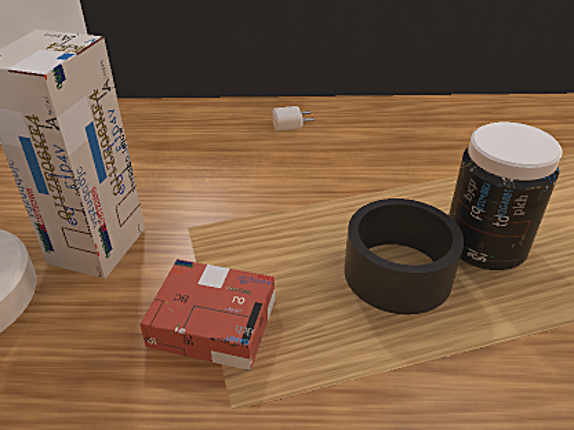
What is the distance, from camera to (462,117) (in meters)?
0.69

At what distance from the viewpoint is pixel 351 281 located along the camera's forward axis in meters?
0.46

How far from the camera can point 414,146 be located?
25.29 inches

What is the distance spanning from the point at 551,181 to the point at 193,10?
0.72 m

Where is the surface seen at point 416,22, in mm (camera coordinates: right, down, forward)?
(231, -345, 966)

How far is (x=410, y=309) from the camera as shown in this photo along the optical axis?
440 millimetres

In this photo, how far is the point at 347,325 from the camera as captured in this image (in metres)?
0.43

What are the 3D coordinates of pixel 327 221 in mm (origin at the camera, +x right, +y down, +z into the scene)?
(40, 6, 535)

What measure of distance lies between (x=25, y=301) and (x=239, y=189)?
9.41 inches

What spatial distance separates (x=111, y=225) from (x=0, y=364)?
0.455 feet

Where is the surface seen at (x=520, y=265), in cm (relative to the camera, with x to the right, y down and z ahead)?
(20.7, 4.4, 48.9)

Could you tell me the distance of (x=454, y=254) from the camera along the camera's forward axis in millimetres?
430

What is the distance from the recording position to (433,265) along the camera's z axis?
0.42 meters

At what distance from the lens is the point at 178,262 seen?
44.8cm

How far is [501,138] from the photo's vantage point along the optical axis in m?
0.44
